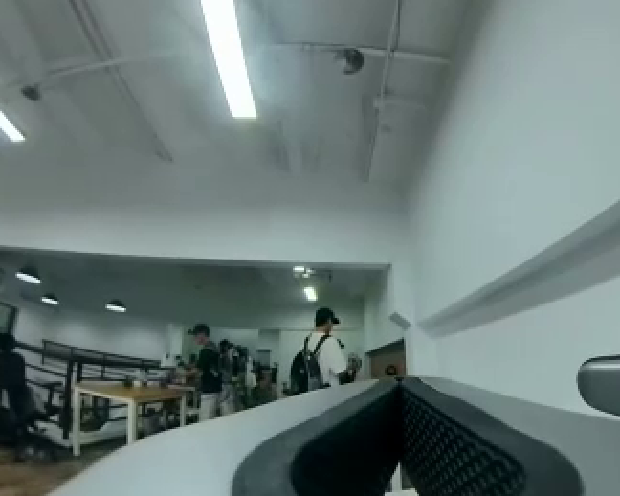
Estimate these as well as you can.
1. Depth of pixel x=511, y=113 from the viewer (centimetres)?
Pixel x=511, y=113 sits about 93.9 centimetres away.
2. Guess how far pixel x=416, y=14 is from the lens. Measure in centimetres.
Estimated at 143.0 centimetres.
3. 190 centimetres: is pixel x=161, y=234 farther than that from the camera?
Yes.
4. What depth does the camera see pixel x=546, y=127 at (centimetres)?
Somewhere near 72.6 centimetres.
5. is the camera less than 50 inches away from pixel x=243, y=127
No.
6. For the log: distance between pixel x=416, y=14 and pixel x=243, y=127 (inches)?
About 77.1 inches.
